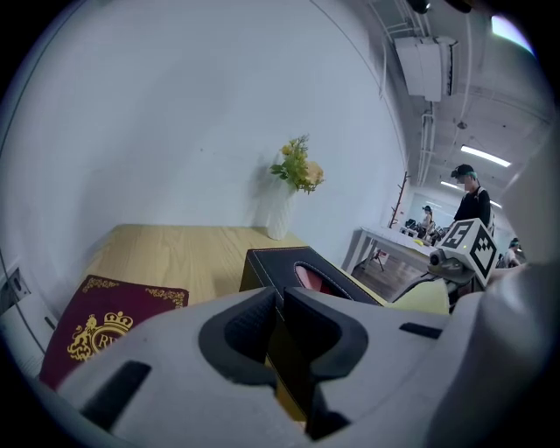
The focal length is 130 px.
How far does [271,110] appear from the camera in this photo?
383 mm

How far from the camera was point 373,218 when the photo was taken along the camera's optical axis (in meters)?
1.48

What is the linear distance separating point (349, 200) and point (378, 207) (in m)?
0.98

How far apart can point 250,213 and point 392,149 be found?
2.10 m

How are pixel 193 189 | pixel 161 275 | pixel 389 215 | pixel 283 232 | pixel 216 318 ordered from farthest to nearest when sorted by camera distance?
pixel 389 215
pixel 283 232
pixel 193 189
pixel 161 275
pixel 216 318

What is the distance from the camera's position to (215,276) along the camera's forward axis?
23.2cm

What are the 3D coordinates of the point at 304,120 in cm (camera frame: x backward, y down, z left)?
(-47.1, -43.7, -10.6)

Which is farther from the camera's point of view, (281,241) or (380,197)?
(380,197)

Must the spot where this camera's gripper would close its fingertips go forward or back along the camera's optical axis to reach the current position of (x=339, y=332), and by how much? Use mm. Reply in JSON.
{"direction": "back", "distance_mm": 57}

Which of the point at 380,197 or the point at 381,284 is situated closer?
the point at 380,197

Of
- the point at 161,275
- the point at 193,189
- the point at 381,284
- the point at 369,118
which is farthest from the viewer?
the point at 381,284

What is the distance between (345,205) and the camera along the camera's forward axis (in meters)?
0.90

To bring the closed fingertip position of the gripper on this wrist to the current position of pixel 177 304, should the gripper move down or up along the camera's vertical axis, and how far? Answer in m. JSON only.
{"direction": "down", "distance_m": 0.039}

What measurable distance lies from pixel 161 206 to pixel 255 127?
384 millimetres

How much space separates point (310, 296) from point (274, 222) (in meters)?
0.35

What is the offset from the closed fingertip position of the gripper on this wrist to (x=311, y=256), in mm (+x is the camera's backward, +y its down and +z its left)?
(-81, -4, -39)

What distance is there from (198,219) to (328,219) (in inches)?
28.51

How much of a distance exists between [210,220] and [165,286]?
26.9 centimetres

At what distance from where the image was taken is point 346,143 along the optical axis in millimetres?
687

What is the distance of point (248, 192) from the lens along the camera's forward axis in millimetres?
452

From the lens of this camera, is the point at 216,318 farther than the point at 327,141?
No

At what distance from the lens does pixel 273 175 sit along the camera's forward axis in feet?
1.59

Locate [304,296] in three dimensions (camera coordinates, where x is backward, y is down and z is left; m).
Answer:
(-0.089, 0.053, -0.018)

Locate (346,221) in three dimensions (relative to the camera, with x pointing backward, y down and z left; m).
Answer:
(-1.008, -0.013, -0.546)

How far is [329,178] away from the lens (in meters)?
0.70

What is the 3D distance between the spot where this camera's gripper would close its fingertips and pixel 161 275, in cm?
23.4

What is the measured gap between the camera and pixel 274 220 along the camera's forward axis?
0.43 m
